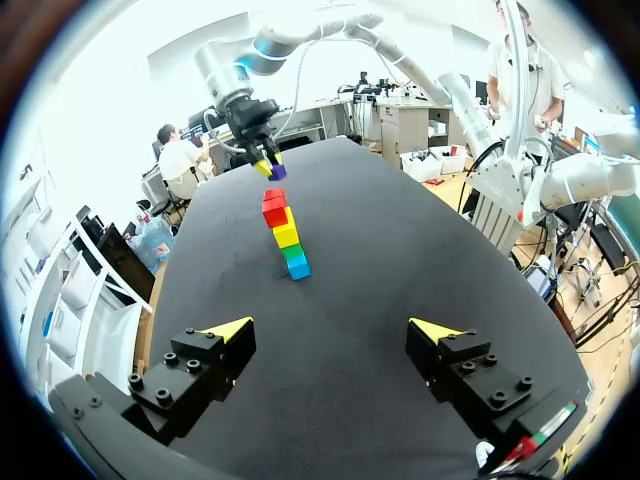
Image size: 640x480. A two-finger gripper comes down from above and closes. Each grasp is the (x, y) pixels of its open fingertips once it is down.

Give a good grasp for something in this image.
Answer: [[261, 226], [297, 214]]

